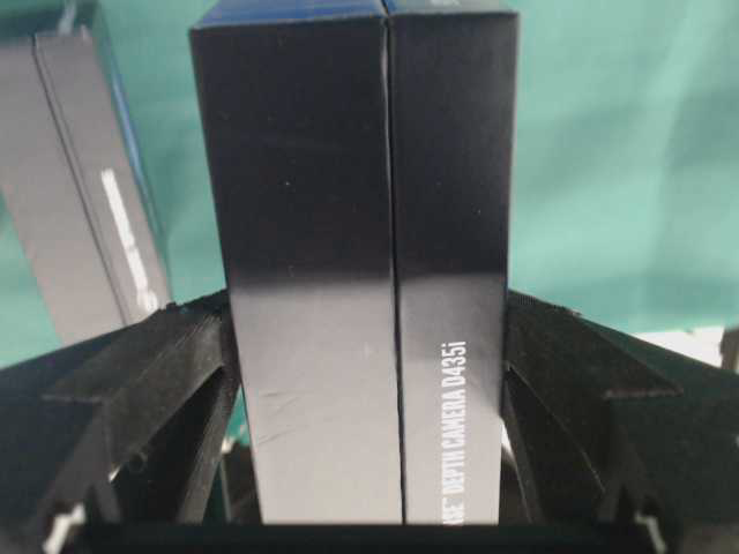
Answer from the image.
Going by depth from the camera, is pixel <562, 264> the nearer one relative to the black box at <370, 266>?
No.
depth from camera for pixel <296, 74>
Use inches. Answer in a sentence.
The range from the camera to pixel <296, 74> is 4.4in.
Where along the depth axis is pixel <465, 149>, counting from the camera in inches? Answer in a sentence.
Pixel <465, 149> appears at a camera distance of 4.7in.
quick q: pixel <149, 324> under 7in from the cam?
Yes.
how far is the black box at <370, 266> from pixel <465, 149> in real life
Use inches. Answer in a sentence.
Pixel <465, 149> and the black box at <370, 266> are 1.0in apart.
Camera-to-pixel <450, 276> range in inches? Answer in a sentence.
Relative to the camera, pixel <450, 276> sits at a depth of 5.2in.
